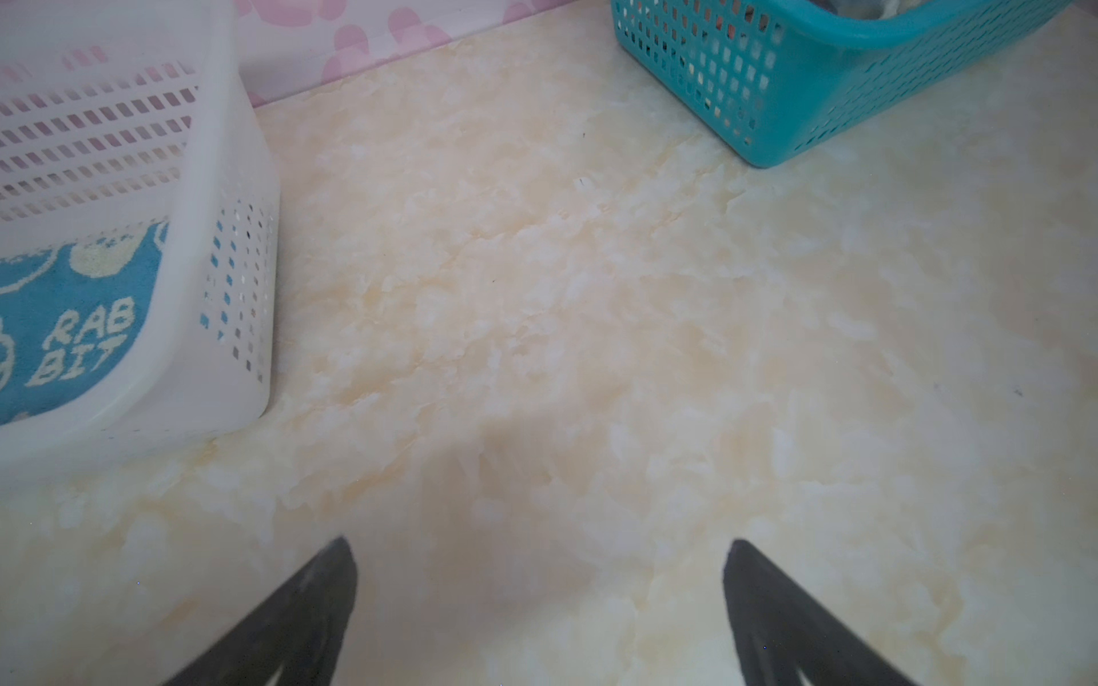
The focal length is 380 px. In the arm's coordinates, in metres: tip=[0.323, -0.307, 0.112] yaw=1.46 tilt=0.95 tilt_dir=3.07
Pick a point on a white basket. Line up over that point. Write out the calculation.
White basket: pixel (139, 63)
Spot straight below the gripper: (544, 560)
Error right in the image ≈ -0.247 m
Error up in the image ≈ 0.259 m
Image right, in the arm's axes = (cos(yaw), sin(yaw)) = (cos(1.46), sin(1.46)) = (0.111, 0.994)
Image up, in the arm's axes = (-sin(yaw), cos(yaw)) = (-0.994, 0.111)
Move = error right · image right + error up · image up = -0.247 · (0.111, 0.994) + 0.259 · (-0.994, 0.111) = (-0.285, -0.217) m
Goal = tip + move = (0.323, -0.307) + (-0.285, -0.217) = (0.038, -0.524) m
Distance to move = √((-0.285)² + (-0.217)²) = 0.358 m
Lined up already (within 0.02 m)? 0.358 ≥ 0.02, so no
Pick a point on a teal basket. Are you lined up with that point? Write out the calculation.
Teal basket: pixel (783, 72)
Spot straight below the gripper: (544, 560)
Error right in the image ≈ 0.137 m
Error up in the image ≈ 0.219 m
Image right, in the arm's axes = (cos(yaw), sin(yaw)) = (cos(1.46), sin(1.46)) = (0.111, 0.994)
Image up, in the arm's axes = (-sin(yaw), cos(yaw)) = (-0.994, 0.111)
Move = error right · image right + error up · image up = 0.137 · (0.111, 0.994) + 0.219 · (-0.994, 0.111) = (-0.202, 0.160) m
Goal = tip + move = (0.323, -0.307) + (-0.202, 0.160) = (0.121, -0.147) m
Distance to move = √((-0.202)² + 0.160²) = 0.258 m
Lined up (within 0.02 m)? 0.258 ≥ 0.02, so no
